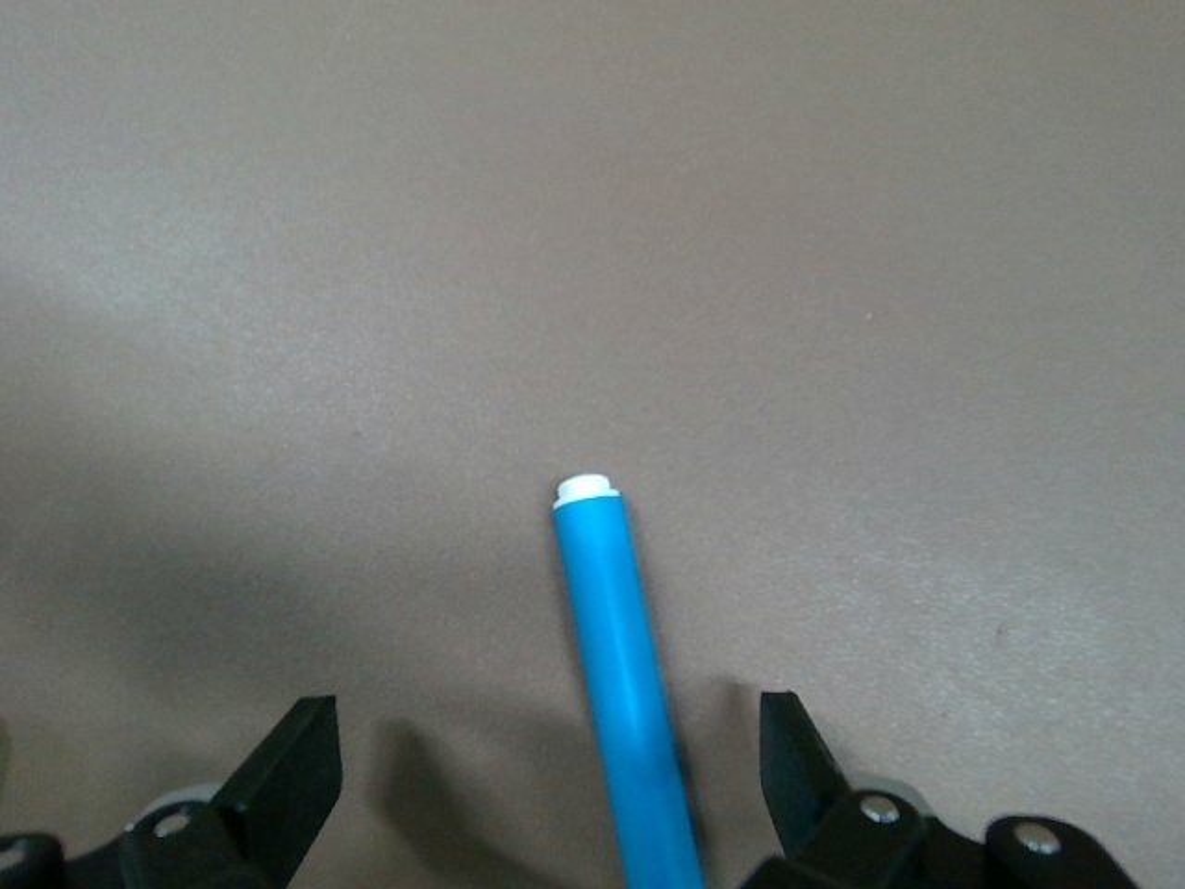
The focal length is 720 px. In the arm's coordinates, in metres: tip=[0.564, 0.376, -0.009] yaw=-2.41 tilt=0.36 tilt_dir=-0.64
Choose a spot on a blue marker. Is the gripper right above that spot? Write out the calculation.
Blue marker: pixel (648, 801)
Going straight down, the gripper lands at: (549, 708)
Offset right in the image ≈ 0.023 m
Offset up in the image ≈ -0.016 m
Image right, in the arm's axes = (cos(yaw), sin(yaw)) = (cos(-2.41), sin(-2.41)) = (-0.744, -0.668)
Image up, in the arm's axes = (-sin(yaw), cos(yaw)) = (0.668, -0.744)
Move = offset right × image right + offset up × image up = 0.023 × (-0.744, -0.668) + (-0.016) × (0.668, -0.744) = (-0.028, -0.003) m
New position = tip + move = (0.564, 0.376) + (-0.028, -0.003) = (0.536, 0.373) m
Length of the move = √((-0.028)² + (-0.003)²) = 0.028 m
Lined up (within 0.02 m)? 0.028 ≥ 0.02, so no
